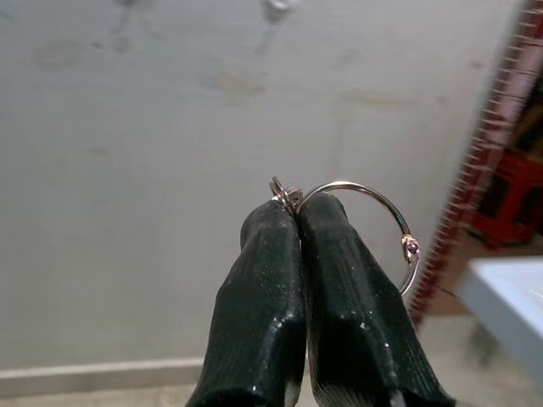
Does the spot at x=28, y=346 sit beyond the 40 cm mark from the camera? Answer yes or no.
yes

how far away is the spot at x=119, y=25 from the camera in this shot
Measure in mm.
Roughly 569 mm from the viewpoint.

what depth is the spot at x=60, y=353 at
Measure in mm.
Roughly 846 mm.

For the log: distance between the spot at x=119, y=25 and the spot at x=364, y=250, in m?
They're about 0.641 m apart.

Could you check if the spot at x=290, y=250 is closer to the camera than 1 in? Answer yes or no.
no

